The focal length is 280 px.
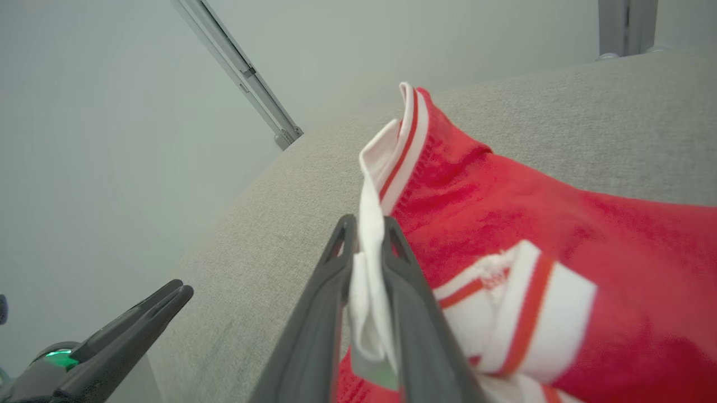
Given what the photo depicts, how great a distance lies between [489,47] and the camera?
550 mm

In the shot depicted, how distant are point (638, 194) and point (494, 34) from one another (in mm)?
499

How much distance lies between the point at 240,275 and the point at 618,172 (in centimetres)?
38.5

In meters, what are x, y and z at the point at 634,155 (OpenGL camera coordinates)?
(0.189, 0.031, -0.181)

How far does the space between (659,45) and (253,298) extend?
27.70 inches

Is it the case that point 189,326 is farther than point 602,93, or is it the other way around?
point 189,326

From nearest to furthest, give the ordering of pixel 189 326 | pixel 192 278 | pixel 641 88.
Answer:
pixel 641 88, pixel 189 326, pixel 192 278

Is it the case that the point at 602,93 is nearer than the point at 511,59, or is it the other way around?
the point at 602,93

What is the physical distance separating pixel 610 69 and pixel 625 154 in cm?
16.1

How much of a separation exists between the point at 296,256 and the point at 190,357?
157 millimetres

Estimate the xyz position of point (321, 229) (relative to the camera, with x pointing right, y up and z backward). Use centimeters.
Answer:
(-4.2, -3.5, -32.3)

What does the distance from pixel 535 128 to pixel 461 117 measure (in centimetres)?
10.6

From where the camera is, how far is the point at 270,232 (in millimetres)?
397

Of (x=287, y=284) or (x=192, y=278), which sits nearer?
(x=287, y=284)

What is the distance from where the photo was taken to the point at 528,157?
233 millimetres

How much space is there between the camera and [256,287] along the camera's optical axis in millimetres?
313

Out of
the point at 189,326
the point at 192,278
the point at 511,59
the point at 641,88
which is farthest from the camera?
the point at 511,59

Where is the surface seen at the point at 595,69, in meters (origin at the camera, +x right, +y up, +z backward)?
(0.261, 0.144, -0.292)

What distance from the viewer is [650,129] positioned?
0.626 feet

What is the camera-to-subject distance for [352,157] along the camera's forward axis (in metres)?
0.43

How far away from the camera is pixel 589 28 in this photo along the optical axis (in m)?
0.45

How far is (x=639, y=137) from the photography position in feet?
0.62

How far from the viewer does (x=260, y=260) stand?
1.158 ft
